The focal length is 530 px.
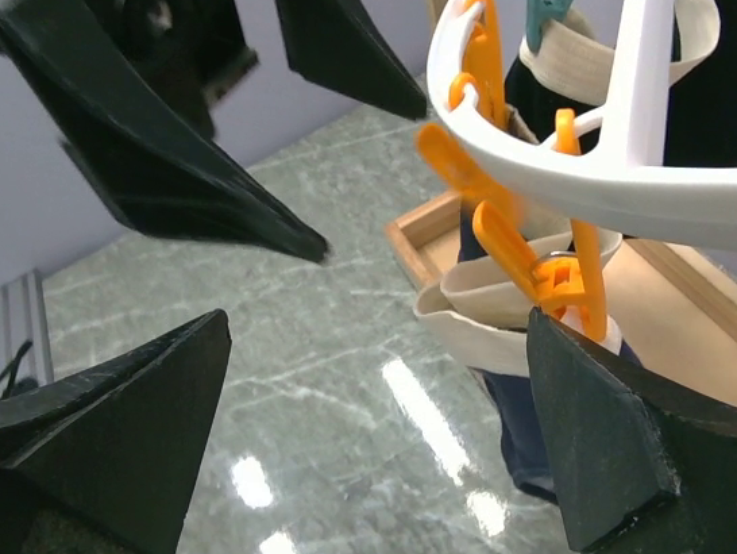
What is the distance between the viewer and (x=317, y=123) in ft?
2.761

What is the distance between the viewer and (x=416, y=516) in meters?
0.476

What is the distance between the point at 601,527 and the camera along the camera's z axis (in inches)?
3.72

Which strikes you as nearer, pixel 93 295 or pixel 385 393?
pixel 385 393

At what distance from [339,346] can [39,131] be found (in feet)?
1.529

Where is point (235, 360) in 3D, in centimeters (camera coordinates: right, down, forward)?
(-15.2, 9.5, 62.1)

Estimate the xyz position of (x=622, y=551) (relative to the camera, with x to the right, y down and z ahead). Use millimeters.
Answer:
(42, 45, 86)

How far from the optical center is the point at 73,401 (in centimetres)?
8.7

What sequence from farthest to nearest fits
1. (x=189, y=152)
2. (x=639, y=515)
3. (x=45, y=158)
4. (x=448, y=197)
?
(x=45, y=158) → (x=448, y=197) → (x=189, y=152) → (x=639, y=515)

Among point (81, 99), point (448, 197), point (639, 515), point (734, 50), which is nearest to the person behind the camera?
point (639, 515)

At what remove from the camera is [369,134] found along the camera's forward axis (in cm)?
79.9

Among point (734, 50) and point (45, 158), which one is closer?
point (734, 50)

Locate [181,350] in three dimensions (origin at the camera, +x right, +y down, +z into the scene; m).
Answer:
(-0.041, 0.016, 0.120)

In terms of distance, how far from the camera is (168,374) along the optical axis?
0.113 m

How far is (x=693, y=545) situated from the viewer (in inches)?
2.63

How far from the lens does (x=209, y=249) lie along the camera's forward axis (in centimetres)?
74.0

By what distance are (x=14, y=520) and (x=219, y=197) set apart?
5.24 inches

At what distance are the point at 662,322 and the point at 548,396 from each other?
1.507 feet

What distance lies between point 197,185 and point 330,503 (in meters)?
0.397

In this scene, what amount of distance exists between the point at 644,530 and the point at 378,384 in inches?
19.16

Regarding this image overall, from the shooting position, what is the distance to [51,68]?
148 millimetres

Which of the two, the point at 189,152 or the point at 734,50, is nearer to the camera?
the point at 189,152

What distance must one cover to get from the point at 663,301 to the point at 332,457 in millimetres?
367
